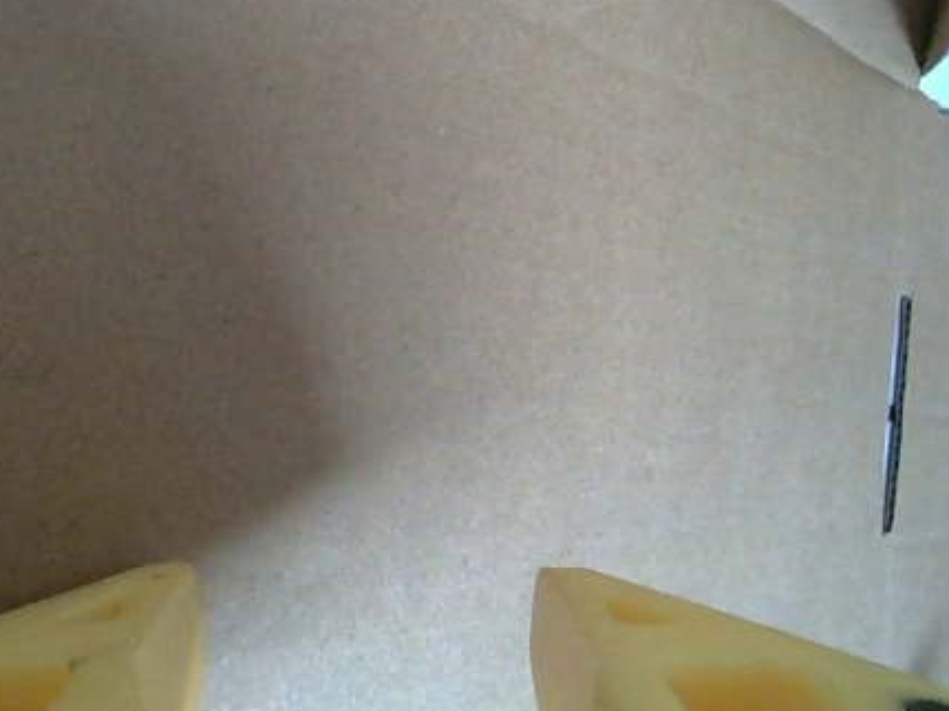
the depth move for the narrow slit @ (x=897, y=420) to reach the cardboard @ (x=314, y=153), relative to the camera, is closer
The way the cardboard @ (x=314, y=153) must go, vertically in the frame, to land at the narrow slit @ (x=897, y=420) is down.
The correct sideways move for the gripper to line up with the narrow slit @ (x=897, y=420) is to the right.
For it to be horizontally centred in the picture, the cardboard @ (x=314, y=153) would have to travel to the right.
